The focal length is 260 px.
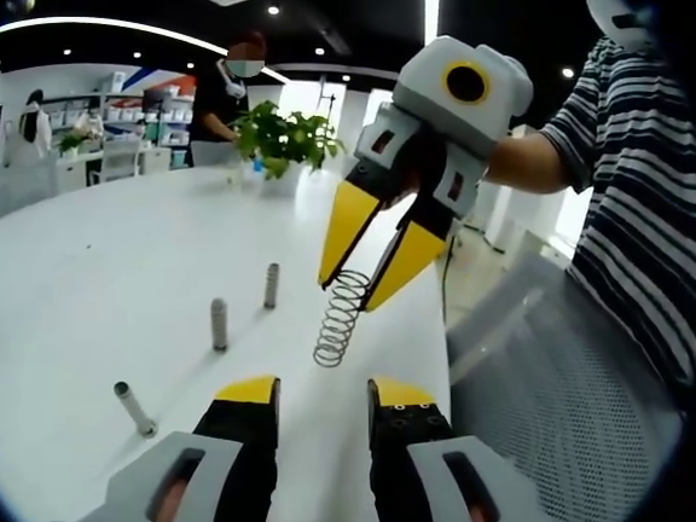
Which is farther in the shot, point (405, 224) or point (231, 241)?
point (231, 241)

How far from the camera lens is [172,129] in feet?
10.970

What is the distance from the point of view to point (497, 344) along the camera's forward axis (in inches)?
10.77

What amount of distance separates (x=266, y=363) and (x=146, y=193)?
731 mm

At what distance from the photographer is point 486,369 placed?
267 millimetres

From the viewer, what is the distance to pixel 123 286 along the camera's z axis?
0.238 meters

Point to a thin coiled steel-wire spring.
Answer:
(340, 320)

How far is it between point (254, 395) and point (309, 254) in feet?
1.258

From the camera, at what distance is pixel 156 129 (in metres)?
2.574

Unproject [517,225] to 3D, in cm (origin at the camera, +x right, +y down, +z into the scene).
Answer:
(303.0, -61.8, 379.4)

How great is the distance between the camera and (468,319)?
0.321 metres

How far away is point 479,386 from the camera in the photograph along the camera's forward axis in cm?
25.7

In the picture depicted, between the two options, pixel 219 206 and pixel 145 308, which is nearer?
pixel 145 308

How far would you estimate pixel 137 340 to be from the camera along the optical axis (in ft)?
0.600

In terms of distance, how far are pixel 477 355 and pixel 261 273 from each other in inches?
12.81

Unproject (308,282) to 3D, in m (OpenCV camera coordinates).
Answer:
(-0.057, 0.031, 0.371)

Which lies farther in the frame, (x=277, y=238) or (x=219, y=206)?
(x=219, y=206)

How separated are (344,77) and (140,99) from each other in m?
3.933
